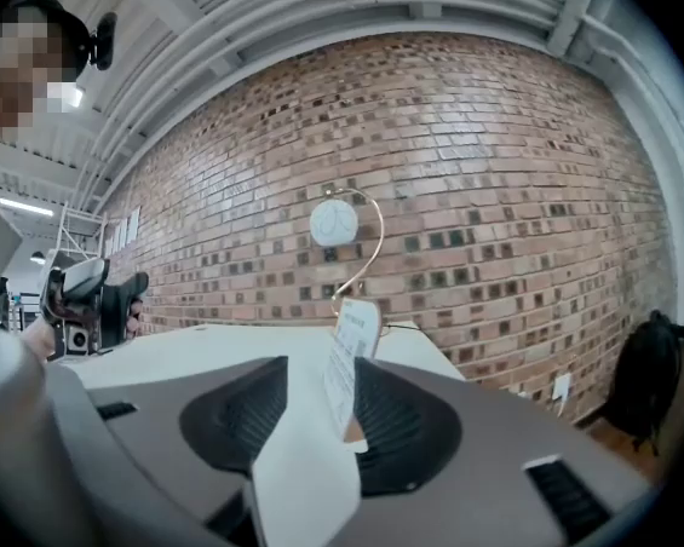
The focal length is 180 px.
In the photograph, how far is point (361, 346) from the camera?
15.9cm

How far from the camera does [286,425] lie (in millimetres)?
155

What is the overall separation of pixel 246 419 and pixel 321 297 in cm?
53.3

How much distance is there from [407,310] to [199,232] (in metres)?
0.969

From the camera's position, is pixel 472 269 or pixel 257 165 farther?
pixel 257 165

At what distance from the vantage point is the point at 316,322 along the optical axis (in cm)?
60.0

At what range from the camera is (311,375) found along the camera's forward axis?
0.857ft

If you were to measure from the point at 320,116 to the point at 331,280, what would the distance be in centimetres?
70.6

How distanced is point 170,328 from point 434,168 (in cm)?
145.7

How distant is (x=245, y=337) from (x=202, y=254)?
521 mm

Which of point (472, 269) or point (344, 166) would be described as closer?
point (472, 269)

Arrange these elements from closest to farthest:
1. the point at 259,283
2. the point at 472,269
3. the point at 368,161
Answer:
the point at 472,269 → the point at 368,161 → the point at 259,283

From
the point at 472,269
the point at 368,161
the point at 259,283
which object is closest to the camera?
the point at 472,269

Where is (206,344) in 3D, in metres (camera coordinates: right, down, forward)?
(-0.357, 0.196, 0.398)

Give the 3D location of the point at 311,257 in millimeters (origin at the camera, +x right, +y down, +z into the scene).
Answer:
(-103, -56, 613)

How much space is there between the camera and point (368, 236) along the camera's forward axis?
1.905 feet

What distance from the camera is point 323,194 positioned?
2.019 ft

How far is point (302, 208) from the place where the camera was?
62.8 cm

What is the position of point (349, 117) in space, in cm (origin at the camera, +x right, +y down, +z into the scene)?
(4.3, -63.9, 61.0)

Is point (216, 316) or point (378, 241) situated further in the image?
point (216, 316)

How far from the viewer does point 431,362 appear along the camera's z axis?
26.3 centimetres

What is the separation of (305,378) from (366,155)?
27.29 inches

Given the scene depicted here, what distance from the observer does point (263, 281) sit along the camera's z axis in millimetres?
645
